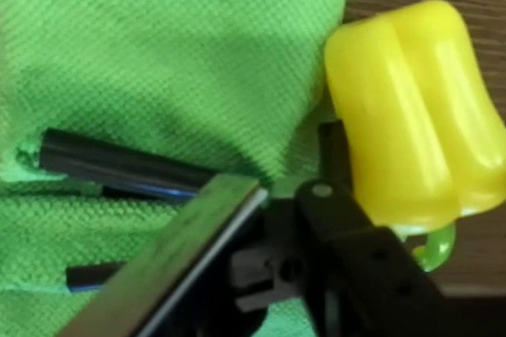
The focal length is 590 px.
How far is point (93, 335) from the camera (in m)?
0.08
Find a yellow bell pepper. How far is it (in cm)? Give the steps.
Location: (418, 118)
Endpoints: (384, 13), (451, 223)
Size in pixels = √((451 - 384)² + (223 - 13)²) = 220 px
Physical size ≈ 5.9 cm
Distance = focal length · physical size / size in pixels = 590 · 5.9 / 220 = 15.8 cm
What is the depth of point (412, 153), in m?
0.15
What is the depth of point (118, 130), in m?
0.17
